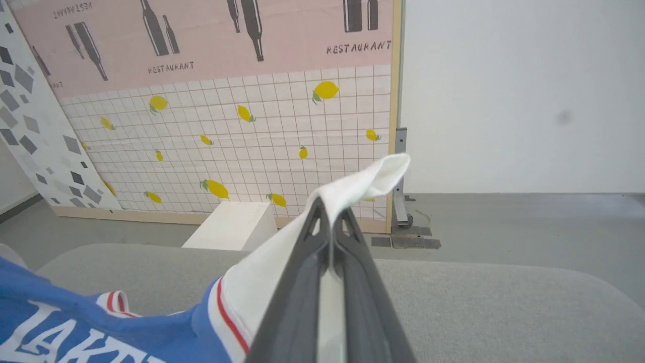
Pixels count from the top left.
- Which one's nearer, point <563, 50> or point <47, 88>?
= point <563, 50>
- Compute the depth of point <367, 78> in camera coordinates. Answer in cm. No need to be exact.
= 69
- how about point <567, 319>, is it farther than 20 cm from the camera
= Yes
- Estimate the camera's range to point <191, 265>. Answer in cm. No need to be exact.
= 45
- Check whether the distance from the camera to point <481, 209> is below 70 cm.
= No
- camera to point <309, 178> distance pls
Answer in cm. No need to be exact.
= 90
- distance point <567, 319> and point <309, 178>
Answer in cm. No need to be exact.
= 72
